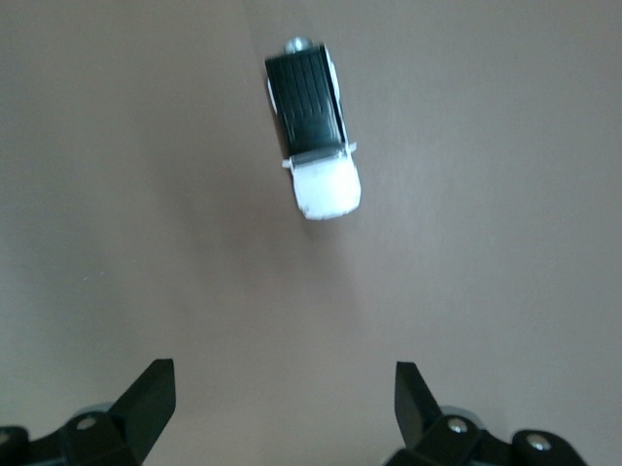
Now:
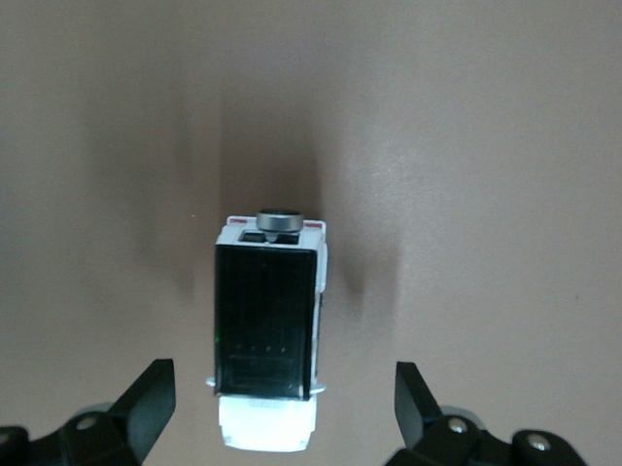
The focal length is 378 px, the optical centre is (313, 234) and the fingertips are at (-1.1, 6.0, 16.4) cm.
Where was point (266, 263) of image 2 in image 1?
[295, 62]
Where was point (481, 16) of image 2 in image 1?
out of view
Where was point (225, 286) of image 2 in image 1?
[276, 85]
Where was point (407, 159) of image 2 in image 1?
out of view
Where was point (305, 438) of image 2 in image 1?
[357, 194]
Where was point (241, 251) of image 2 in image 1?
[279, 60]
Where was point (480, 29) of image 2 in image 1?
out of view
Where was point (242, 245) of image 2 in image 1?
[278, 56]
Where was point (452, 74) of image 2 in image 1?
out of view
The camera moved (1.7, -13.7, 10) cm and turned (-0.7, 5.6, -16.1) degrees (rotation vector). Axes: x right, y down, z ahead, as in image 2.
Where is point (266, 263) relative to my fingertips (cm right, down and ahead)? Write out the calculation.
In image 1: (295, 62)
Lens distortion: small
Without the rotation = (295, 62) rotated by (0.7, -5.6, 16.1) degrees = (308, 52)
Disparity in y = 52 − 263 = -211 px
Pixels from centre = 52 − 234 = -182 px
Depth = (focal length × move down − pixels from centre × move ahead) ÷ disparity = (378 × (-13.7) − (-182) × 10) ÷ (-211) = (-5178.6 − (-1820)) ÷ (-211) = -3358.6 ÷ (-211) = 15.9 cm
Right of the camera = (x − centre x) × depth ÷ focal length = (266 − 313) × 15.9 ÷ 378 = -2.0 cm
Down from the camera = (y − centre y) × depth ÷ focal length = (263 − 234) × 15.9 ÷ 378 = 1.2 cm
Offset = (right, down, depth) − fingertips = (-2.0, 1.2, 15.9) − (-1.1, 6.0, 16.4) = (-0.9, -4.8, -0.5) cm
Between the fingers? no
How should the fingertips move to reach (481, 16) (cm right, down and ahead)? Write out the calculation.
In image 1: out of view, so can't triangulate
Estimated depth ≈ 18.7 cm
Right of the camera ≈ 8.4 cm
Down from the camera ≈ -11.0 cm
Offset = (right, down, depth) − fingertips = (8.4, -11.0, 18.7) − (-1.1, 6.0, 16.4) = (9.5, -17.0, 2.3) cm
Between the fingers? no
